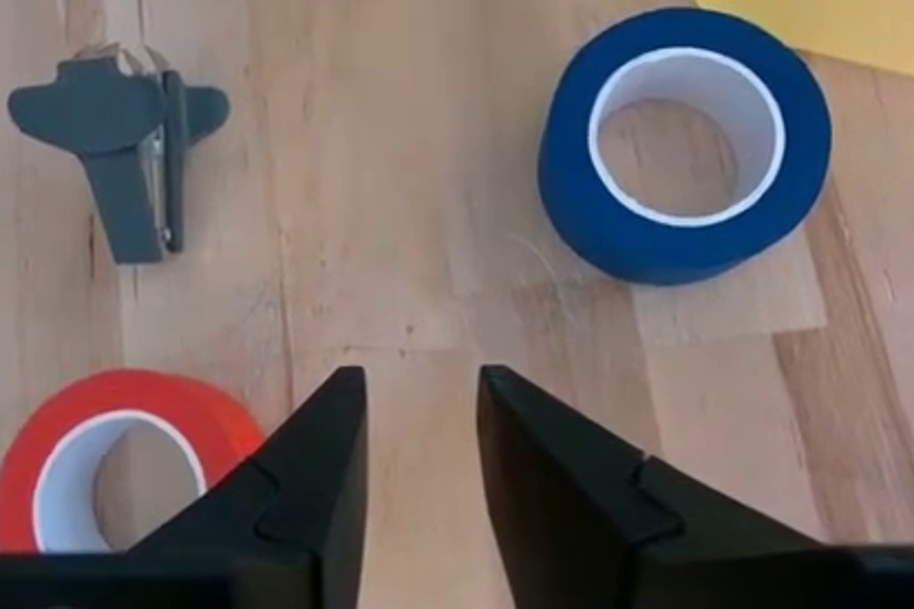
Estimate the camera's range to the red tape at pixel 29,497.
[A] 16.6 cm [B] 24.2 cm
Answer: A
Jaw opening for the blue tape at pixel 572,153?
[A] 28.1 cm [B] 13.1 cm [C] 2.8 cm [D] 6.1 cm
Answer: D
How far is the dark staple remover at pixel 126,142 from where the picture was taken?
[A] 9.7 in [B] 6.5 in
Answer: B
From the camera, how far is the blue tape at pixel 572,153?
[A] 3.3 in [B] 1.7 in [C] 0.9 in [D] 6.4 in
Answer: D
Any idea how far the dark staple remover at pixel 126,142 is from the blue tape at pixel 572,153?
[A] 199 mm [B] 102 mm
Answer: B
